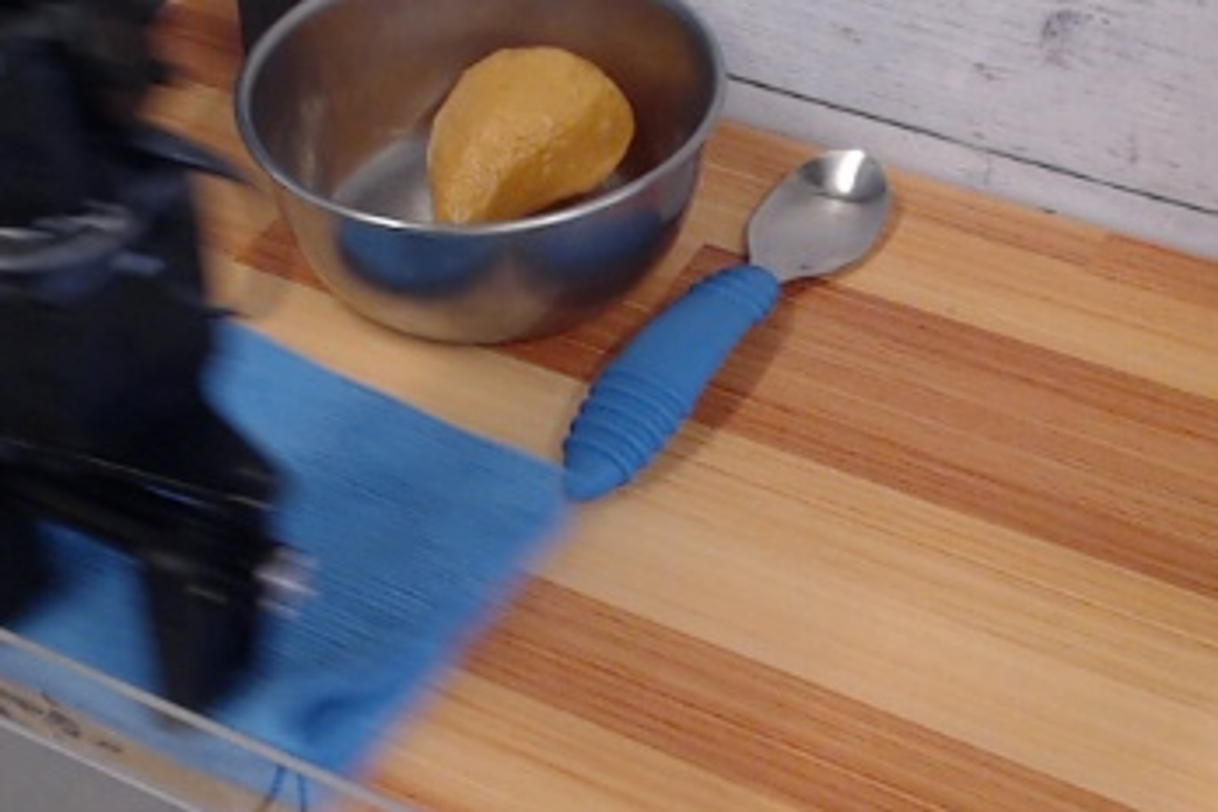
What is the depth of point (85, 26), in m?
0.35
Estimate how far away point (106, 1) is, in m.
0.35
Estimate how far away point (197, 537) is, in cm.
39.6
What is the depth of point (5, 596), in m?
0.45
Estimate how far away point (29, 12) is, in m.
0.37
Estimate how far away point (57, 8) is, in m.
0.37
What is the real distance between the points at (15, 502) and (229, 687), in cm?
5.7
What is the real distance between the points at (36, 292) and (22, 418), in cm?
3.2
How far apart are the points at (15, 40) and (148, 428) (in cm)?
8.0
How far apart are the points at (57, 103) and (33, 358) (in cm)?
5.1
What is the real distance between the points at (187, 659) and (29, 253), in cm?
8.3
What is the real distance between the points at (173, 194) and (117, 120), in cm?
2.7
